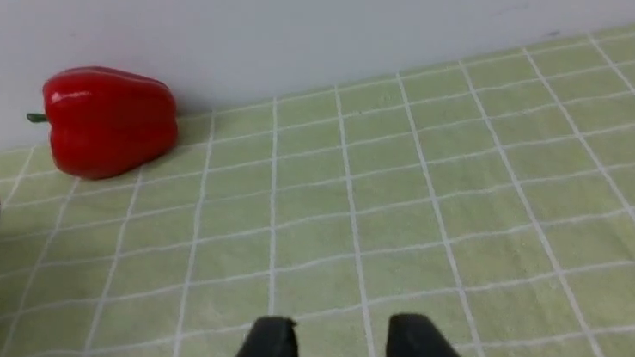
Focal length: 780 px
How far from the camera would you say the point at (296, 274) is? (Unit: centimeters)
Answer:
42.2
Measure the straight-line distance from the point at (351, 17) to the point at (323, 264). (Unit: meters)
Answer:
0.227
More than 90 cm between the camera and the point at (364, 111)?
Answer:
No.
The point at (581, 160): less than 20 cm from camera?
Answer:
No.
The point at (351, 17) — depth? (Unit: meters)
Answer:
0.578
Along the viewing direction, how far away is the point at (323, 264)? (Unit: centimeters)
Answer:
42.5
